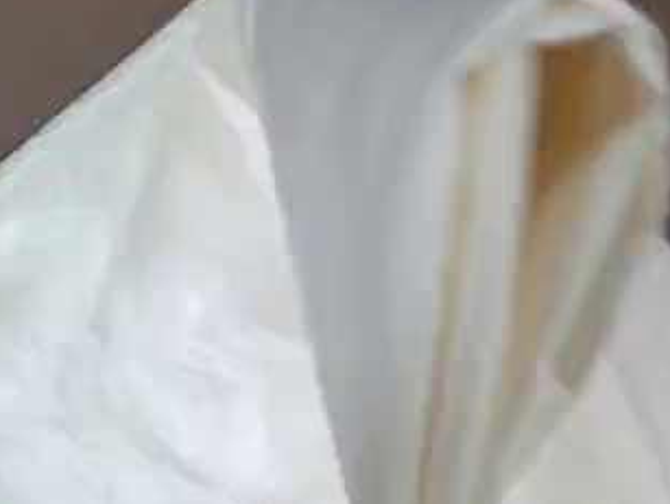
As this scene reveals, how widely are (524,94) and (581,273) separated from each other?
0.054 meters

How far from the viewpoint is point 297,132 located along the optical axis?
0.553 feet

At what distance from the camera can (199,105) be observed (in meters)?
0.406

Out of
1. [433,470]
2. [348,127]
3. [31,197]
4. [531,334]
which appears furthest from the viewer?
[31,197]

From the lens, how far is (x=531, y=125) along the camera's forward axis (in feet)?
0.509

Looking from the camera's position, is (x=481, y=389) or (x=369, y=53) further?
(x=369, y=53)

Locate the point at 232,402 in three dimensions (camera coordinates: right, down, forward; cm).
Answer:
(-4.9, 7.4, 42.3)

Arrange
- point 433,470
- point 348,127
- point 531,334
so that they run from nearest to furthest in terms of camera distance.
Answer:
point 433,470
point 348,127
point 531,334

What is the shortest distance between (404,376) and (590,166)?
0.073 metres

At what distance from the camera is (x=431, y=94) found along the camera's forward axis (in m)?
0.132

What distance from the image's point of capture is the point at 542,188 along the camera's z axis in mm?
175

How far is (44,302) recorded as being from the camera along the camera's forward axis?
1.400 ft

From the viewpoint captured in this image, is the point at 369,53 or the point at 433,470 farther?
the point at 369,53

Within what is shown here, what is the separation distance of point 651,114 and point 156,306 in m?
0.290

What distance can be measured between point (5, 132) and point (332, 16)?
295 millimetres

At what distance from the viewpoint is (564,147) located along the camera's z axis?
17.4cm

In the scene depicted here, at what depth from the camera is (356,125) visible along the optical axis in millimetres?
148

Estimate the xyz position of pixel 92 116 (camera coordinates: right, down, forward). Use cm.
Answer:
(-10.9, -6.2, 41.4)

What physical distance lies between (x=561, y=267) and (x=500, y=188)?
0.164ft

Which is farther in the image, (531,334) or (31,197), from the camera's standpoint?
(31,197)

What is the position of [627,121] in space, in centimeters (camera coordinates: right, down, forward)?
(6.3, -2.8, 17.6)

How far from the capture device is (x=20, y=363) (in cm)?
43.1

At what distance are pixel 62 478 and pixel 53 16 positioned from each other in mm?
221
